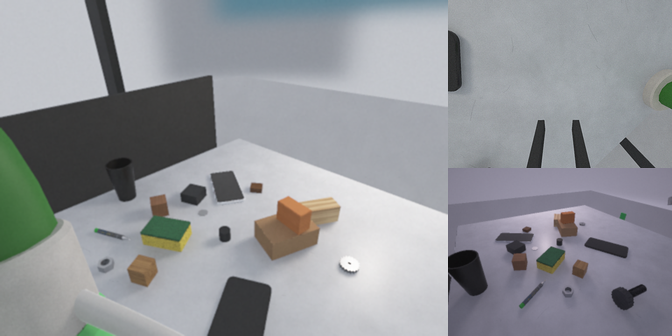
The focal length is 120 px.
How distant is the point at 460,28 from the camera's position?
14.1 cm

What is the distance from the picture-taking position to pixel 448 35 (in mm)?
135

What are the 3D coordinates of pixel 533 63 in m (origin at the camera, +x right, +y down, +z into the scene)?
(-0.040, -0.031, 0.176)

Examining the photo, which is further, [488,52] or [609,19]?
[609,19]

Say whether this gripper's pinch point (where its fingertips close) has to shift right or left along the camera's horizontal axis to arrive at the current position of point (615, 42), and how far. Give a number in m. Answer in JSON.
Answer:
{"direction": "right", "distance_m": 0.093}

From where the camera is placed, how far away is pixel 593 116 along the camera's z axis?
0.789 feet

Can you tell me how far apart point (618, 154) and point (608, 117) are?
1.855 m

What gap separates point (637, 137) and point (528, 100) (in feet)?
6.505

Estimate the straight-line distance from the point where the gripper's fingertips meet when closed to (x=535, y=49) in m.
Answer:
0.110

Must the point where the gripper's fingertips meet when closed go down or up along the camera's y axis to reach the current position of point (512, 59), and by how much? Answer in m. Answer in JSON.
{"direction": "up", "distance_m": 0.077}

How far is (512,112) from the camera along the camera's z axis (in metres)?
0.195

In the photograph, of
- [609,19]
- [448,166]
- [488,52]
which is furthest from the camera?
[448,166]

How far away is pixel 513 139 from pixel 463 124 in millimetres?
83

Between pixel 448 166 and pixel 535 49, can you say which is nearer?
pixel 535 49

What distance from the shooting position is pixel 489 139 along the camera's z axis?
8.00 inches

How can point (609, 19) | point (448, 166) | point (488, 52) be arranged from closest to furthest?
point (488, 52) < point (609, 19) < point (448, 166)

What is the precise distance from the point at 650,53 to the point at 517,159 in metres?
0.328

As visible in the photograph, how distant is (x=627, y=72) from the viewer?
8.73 inches

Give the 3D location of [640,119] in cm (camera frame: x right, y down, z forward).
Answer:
(19.1, 8.4, 27.8)

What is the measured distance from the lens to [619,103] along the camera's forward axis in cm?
24.4

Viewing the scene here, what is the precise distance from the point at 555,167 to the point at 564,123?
0.124m

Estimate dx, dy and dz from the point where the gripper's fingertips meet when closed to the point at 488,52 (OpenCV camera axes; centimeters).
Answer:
(-9.4, -8.4, 3.8)

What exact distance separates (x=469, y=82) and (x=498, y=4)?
11.1 centimetres

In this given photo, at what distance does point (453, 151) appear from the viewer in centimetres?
19.6

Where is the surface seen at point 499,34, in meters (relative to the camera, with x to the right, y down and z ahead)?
(-0.078, -0.065, 0.153)

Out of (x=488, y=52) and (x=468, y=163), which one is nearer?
(x=488, y=52)

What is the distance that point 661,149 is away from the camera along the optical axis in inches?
75.32
